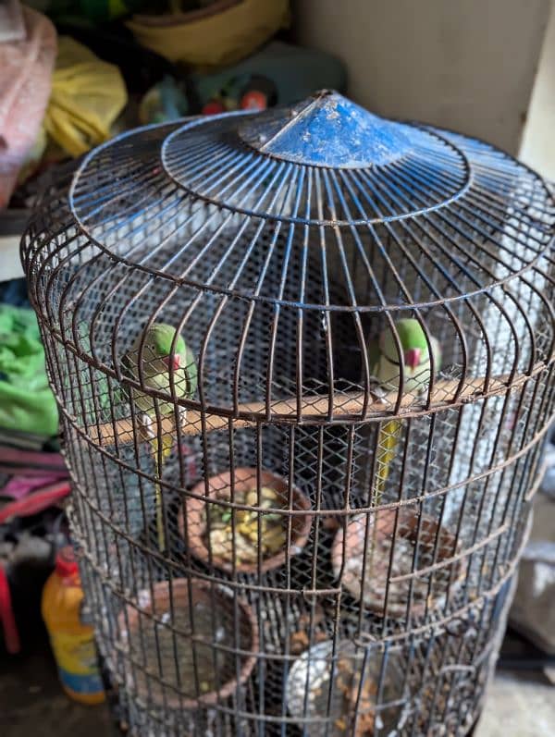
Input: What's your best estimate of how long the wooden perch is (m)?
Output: about 0.50 m
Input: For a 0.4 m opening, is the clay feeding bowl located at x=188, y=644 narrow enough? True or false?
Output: true
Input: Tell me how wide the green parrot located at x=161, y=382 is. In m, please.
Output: about 0.08 m
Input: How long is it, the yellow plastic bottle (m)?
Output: about 0.23 m
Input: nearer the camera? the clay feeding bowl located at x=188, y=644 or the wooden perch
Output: the wooden perch
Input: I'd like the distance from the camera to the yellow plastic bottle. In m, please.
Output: about 1.76 m
